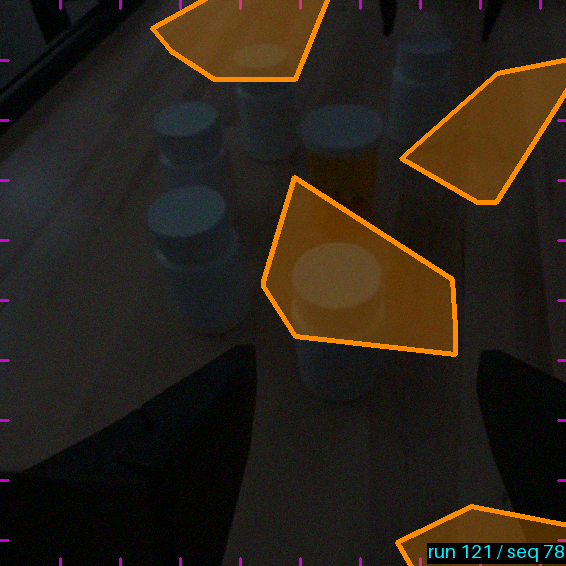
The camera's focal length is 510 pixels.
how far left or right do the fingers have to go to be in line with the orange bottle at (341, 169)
Left: 4 mm.
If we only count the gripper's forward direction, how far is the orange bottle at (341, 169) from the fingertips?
185 mm.
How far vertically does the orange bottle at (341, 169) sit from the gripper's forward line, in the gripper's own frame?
Up: 22 mm.
